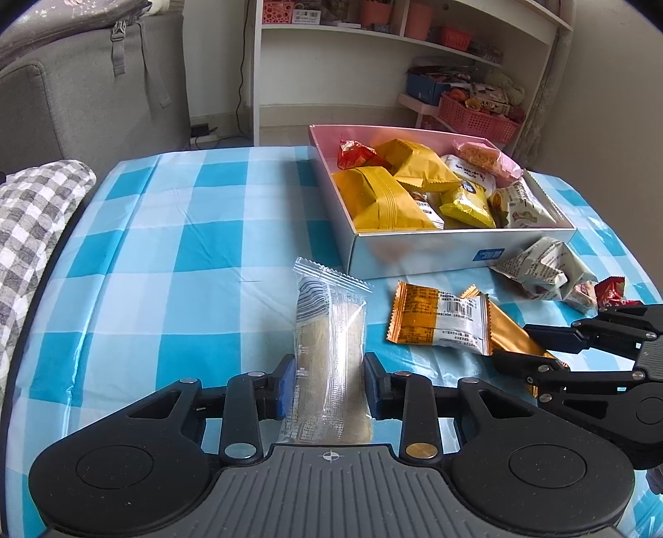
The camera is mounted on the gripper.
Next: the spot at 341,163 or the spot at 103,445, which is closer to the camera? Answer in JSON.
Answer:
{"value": "spot at 103,445"}
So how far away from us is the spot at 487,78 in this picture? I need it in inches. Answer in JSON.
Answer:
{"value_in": 34.9}
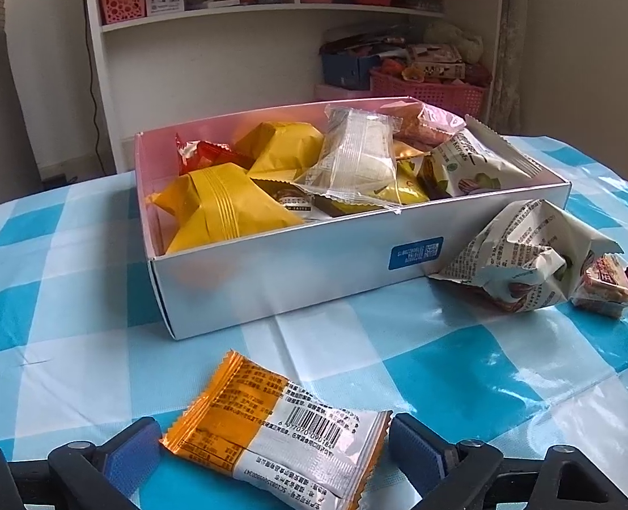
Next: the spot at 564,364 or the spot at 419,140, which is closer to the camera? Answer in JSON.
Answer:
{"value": "spot at 564,364"}
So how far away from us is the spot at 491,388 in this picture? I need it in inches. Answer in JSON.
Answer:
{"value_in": 6.4}
